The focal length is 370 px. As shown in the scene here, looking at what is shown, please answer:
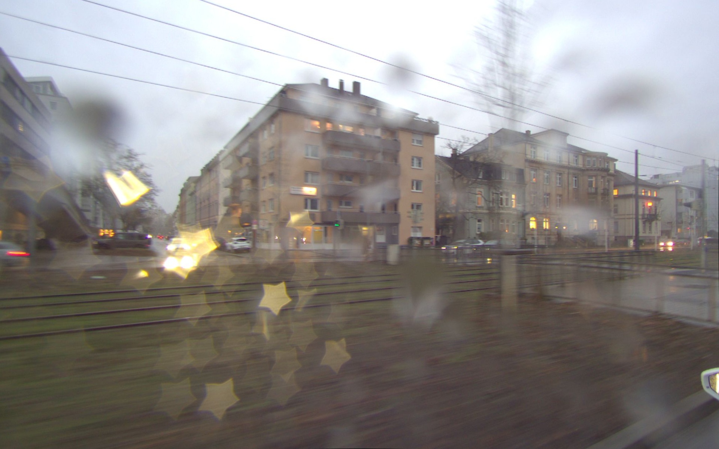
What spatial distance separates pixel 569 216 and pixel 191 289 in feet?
226

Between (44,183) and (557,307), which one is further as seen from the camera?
(44,183)

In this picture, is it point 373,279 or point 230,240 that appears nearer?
point 373,279

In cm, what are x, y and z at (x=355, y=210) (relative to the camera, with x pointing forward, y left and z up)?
(4069, 72, 180)

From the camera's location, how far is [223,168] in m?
63.0

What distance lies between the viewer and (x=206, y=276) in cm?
1299

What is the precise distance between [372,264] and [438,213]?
34.6 metres

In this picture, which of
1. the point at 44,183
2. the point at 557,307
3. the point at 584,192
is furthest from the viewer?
the point at 584,192

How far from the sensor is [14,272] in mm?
13519

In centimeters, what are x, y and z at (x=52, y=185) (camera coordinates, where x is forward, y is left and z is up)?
(2759, 2317, 302)

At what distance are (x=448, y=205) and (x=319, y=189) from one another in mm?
22728

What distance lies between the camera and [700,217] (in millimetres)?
15252

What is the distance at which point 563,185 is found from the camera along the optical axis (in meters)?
64.7

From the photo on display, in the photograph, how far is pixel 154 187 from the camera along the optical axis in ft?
109

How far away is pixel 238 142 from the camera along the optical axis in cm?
5290

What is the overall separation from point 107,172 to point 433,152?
113 feet

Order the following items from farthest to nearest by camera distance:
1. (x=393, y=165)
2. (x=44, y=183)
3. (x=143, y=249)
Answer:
(x=393, y=165)
(x=143, y=249)
(x=44, y=183)

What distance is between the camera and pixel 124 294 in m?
9.38

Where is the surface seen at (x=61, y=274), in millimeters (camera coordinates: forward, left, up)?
(12922, 10544, -1604)

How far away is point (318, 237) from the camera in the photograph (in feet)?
132

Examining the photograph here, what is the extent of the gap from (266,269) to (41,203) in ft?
101

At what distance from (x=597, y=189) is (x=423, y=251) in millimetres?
62853

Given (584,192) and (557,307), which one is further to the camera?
(584,192)
